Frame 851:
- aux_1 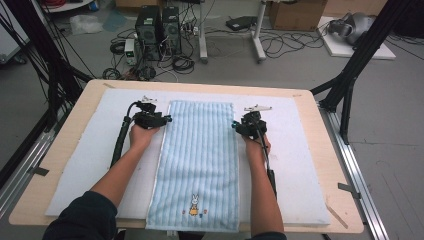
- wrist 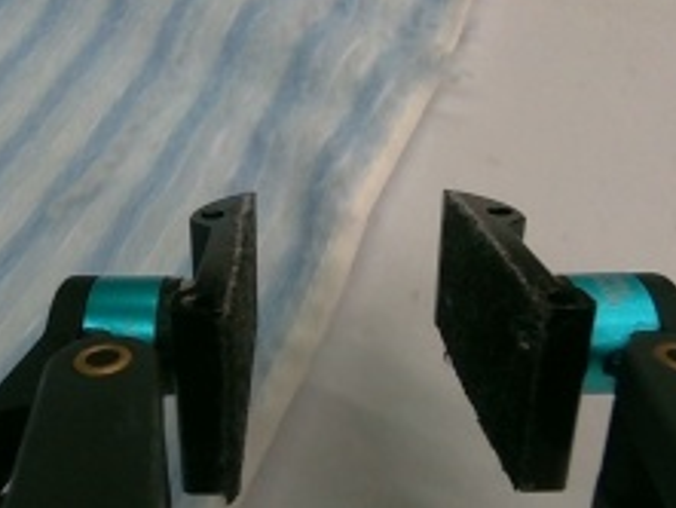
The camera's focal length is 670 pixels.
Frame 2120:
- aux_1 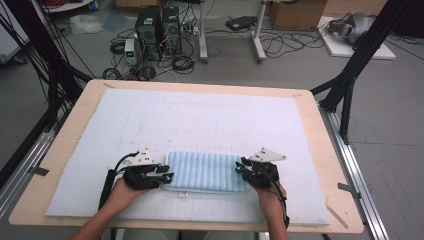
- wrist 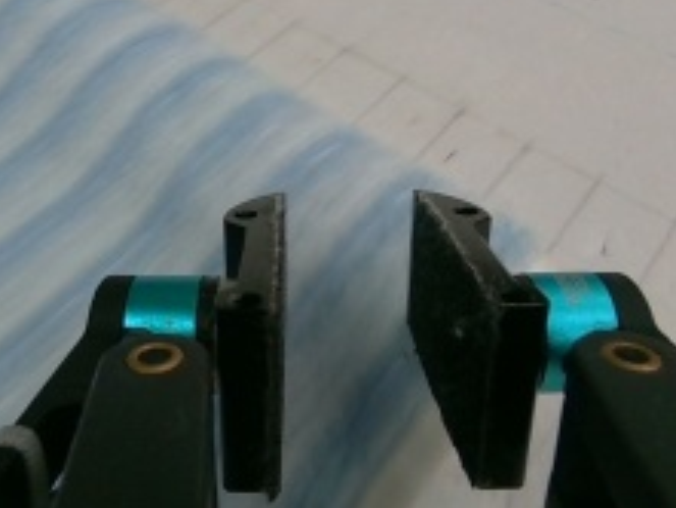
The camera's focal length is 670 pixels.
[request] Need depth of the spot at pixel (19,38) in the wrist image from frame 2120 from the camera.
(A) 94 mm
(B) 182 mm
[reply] B
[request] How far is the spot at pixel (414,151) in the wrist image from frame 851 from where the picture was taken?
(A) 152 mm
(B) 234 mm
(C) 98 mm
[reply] A
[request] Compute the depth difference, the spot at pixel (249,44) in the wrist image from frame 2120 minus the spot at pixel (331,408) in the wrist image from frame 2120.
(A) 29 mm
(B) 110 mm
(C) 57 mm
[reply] C
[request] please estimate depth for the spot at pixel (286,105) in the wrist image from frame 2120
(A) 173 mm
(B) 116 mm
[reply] A
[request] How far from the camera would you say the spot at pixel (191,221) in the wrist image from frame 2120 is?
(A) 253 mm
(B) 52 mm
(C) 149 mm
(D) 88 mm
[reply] C
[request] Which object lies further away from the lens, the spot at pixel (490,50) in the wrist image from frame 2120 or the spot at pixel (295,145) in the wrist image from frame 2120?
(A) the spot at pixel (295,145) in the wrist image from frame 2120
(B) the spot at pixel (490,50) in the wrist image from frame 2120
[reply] B
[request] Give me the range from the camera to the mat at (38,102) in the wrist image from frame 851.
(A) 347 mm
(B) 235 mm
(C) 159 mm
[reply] C
